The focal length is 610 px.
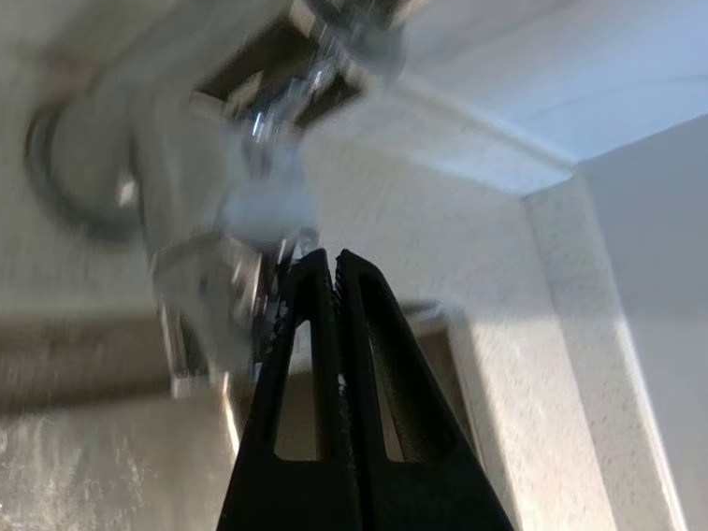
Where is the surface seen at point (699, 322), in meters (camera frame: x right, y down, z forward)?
(0.254, 0.044, 0.483)

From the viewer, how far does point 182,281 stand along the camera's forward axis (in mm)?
154

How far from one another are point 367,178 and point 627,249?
23.2cm

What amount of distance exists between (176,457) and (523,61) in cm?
35.9

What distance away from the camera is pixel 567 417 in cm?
51.4

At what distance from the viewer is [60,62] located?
231mm

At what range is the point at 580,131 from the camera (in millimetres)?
495

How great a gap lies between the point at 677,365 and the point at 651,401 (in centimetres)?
3.4

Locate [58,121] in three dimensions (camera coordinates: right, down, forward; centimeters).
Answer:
(-10.8, -5.3, 21.3)

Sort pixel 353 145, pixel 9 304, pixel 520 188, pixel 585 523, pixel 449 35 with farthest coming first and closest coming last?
pixel 520 188 > pixel 585 523 > pixel 353 145 > pixel 449 35 > pixel 9 304

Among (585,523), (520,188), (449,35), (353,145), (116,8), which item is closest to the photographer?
(116,8)

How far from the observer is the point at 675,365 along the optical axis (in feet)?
1.606

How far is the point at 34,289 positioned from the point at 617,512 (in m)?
0.480

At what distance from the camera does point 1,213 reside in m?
0.194

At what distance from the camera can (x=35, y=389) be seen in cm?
32.8

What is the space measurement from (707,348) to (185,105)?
1.484 feet

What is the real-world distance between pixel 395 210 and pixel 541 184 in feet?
0.577

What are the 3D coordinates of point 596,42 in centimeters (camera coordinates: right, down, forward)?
(14.1, -13.2, 38.7)

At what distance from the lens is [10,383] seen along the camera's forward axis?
11.96 inches

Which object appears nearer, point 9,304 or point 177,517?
point 9,304

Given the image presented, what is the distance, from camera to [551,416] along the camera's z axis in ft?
1.647

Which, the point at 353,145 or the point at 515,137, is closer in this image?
the point at 353,145
